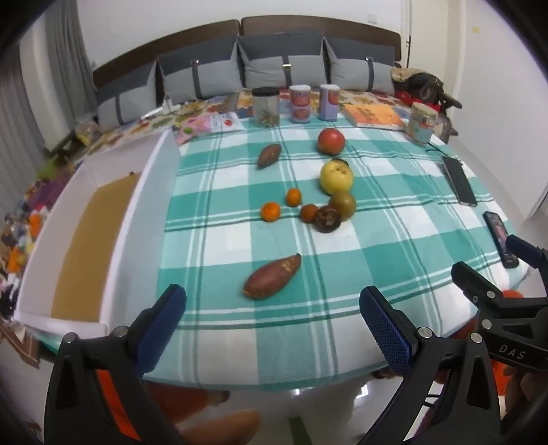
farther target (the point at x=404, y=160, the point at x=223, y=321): point at x=404, y=160
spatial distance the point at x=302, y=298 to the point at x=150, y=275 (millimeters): 220
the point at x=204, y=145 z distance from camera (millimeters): 552
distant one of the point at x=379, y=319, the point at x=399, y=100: point at x=399, y=100
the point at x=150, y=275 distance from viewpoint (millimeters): 269
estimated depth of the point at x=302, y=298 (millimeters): 265
